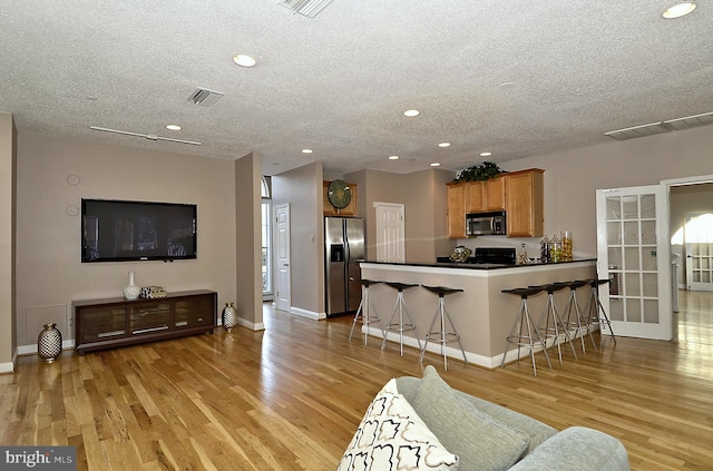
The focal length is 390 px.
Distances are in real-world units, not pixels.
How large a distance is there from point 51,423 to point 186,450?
120 centimetres

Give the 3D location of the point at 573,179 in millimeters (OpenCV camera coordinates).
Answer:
(3267, -840, 5891)

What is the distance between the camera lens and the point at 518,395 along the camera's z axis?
3242 millimetres

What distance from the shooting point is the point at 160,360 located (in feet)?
14.3

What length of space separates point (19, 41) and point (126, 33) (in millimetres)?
744

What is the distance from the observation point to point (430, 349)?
4.55 m

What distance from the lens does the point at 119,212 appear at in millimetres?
5250

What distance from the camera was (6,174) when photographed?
13.1ft

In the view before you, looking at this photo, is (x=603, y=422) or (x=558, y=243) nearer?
(x=603, y=422)

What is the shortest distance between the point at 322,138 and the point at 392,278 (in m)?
2.04

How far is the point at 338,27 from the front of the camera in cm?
247

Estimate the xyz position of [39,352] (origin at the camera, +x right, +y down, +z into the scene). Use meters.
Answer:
(-3.57, 1.32, 4.40)

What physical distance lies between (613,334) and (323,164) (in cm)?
501

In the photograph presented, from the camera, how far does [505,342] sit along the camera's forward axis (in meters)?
4.17

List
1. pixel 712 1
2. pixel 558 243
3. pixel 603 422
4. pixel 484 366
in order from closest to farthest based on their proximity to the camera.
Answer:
pixel 712 1, pixel 603 422, pixel 484 366, pixel 558 243

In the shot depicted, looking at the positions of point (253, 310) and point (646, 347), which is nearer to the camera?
point (646, 347)

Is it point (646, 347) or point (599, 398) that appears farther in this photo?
point (646, 347)

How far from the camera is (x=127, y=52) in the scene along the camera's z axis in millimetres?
2750

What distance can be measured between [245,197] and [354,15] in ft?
13.2

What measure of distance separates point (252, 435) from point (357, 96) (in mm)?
2904

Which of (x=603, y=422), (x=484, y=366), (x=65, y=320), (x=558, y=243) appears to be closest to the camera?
(x=603, y=422)

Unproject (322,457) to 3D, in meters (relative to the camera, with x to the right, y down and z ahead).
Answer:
(-0.21, 1.34, 2.37)

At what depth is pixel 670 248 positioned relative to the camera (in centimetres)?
496
